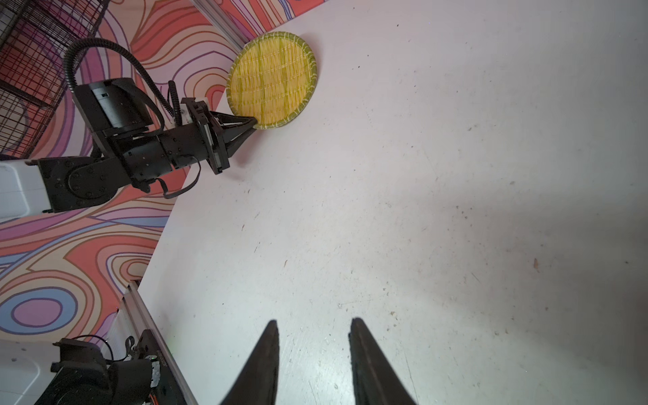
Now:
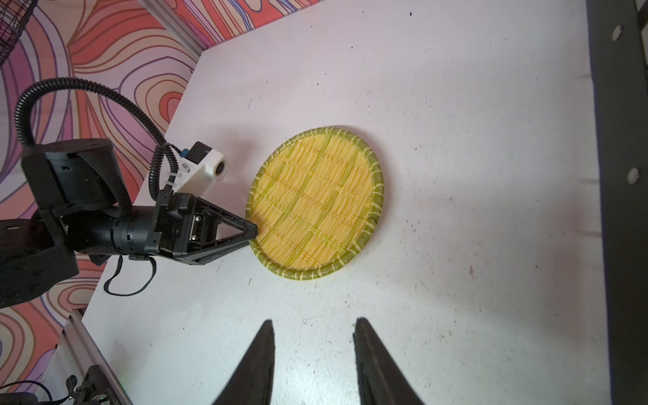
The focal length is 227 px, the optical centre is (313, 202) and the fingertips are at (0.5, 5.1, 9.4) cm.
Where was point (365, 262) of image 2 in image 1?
[406, 249]
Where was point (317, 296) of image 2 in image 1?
[353, 281]
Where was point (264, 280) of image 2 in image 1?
[299, 262]
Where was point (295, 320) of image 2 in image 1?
[329, 304]
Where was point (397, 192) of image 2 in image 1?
[446, 176]
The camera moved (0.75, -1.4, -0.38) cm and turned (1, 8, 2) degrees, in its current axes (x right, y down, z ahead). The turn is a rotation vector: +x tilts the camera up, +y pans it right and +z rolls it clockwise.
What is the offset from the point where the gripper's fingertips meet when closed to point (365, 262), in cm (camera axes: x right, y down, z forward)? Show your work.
In image 1: (406, 249)
Lens distortion: small, but non-square pixels can throw off triangulation
Depth by eye ≈ 24.1 cm
Right of the camera ≈ 5.5 cm
Down from the camera ≈ 5.9 cm
From the fingertips = (right, down, depth) − fingertips = (5.5, 5.9, 24.1) − (0.5, 5.1, 9.4) = (5.0, 0.8, 14.7) cm
Would the fingertips close on that exact spot? no
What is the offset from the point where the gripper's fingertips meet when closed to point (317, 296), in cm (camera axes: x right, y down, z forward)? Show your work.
In image 1: (353, 281)
Lens distortion: small, but non-square pixels can throw off triangulation
Depth by eye ≈ 25.4 cm
Right of the camera ≈ 0.5 cm
Down from the camera ≈ 9.8 cm
From the fingertips = (right, down, depth) − fingertips = (0.5, 9.8, 25.4) − (0.5, 5.1, 9.4) = (0.0, 4.7, 16.0) cm
Would the fingertips close on that exact spot? no
